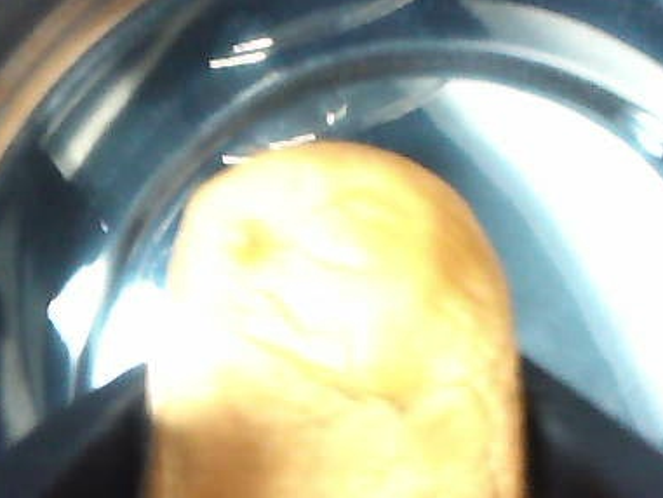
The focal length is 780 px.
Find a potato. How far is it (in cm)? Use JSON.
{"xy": [336, 469], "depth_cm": 8.5}
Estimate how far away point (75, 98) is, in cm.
14.0
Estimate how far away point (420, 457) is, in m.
0.085
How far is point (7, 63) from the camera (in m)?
0.130
